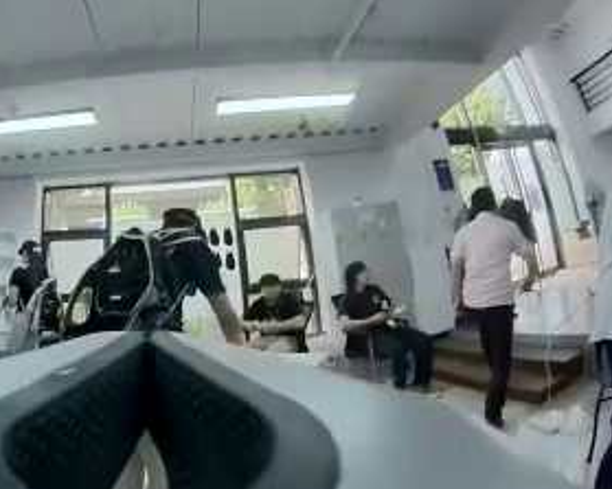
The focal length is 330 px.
Query: Depth to the surface at 279,176, please. [feet] Return JSON.
Result: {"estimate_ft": 15.0}
Query: Tell me if the surface at 308,101 is farther away than the surface at 115,150. Return JSON.
Result: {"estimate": false}
Query: From this vantage point, how far off is the surface at 404,202? [feet] Return JSON.
Result: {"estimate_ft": 16.1}
